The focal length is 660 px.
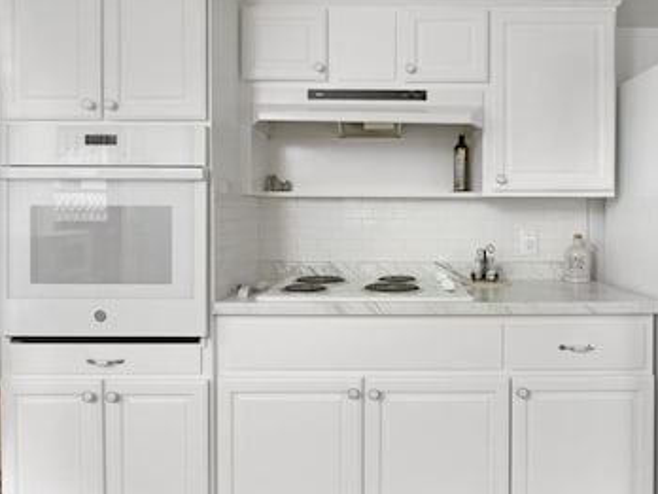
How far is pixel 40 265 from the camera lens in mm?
2511

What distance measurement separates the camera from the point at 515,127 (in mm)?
2764

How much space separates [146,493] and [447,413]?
114 cm

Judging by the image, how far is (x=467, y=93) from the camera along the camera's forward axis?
2.76m

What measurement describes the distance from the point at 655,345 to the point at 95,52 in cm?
235

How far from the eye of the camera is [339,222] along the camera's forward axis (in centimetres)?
318

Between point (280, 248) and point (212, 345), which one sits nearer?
point (212, 345)

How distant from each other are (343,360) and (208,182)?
0.82m

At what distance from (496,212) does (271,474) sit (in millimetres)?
1582

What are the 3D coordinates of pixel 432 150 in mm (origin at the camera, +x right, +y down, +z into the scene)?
(503, -468, 3124)

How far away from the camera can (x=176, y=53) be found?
7.96 feet

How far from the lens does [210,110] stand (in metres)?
2.45

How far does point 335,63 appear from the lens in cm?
277

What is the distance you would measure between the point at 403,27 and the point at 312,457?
177cm

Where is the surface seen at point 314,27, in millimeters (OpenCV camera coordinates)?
(-56, -935, 2771)

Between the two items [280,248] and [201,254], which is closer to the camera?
[201,254]

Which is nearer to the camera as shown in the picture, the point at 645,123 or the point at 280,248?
the point at 645,123

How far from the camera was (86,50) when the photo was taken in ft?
8.04

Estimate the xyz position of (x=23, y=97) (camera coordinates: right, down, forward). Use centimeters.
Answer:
(-110, -55, 249)

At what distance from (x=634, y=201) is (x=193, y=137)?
180cm

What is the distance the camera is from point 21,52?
2.47 metres
